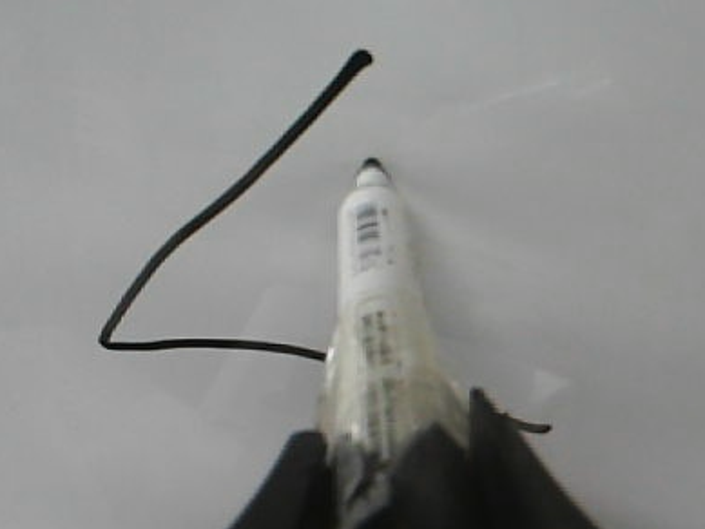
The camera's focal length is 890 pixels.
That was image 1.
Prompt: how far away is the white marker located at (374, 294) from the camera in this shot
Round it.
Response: 16 centimeters

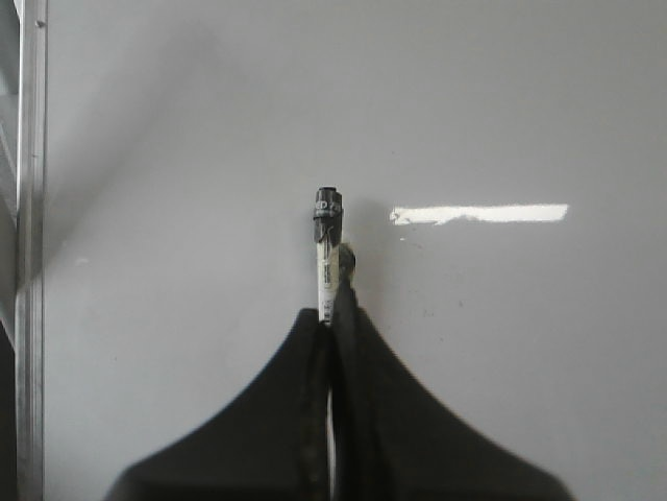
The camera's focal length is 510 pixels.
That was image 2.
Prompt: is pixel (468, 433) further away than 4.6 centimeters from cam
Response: yes

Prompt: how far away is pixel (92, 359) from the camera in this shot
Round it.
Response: 41 centimeters

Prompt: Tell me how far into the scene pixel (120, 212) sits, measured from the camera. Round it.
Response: 41 centimeters

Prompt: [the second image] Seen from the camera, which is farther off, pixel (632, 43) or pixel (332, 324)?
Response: pixel (632, 43)

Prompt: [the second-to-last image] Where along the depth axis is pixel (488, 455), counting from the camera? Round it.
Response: 10 centimeters

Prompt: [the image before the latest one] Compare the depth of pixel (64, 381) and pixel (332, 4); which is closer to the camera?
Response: pixel (332, 4)

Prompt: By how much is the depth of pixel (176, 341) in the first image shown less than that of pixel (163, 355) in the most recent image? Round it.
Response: 15 centimeters

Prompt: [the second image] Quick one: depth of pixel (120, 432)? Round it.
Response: 40 centimeters

